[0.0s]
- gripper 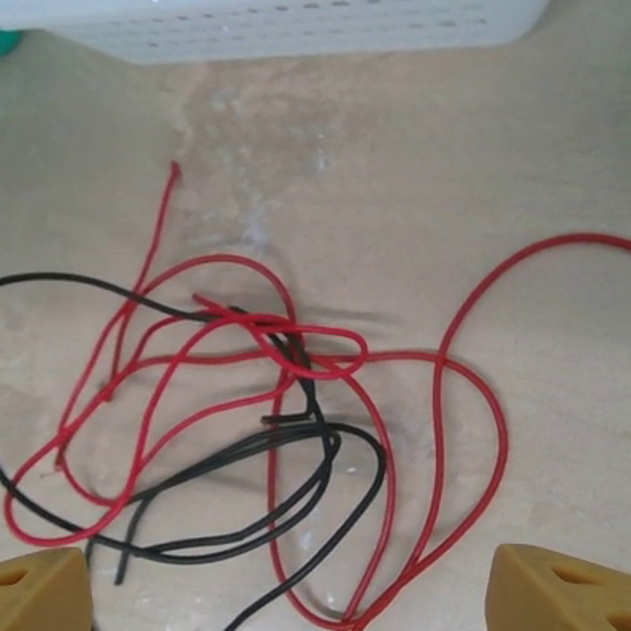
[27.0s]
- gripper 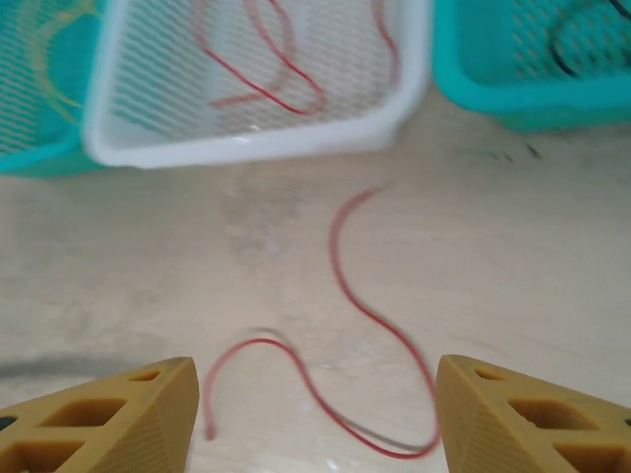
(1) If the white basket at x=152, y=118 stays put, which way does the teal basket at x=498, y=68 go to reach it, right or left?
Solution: Left
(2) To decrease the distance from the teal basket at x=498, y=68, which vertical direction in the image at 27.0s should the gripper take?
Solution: Up
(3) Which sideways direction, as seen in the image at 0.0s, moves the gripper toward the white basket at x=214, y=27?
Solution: Left
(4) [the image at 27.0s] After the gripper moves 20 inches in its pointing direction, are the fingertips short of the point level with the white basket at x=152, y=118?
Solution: No
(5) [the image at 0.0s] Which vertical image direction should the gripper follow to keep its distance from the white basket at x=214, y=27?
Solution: Down
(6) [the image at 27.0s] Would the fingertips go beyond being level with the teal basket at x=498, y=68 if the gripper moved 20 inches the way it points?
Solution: Yes
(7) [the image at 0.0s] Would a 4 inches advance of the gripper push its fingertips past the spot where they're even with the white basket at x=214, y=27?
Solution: No
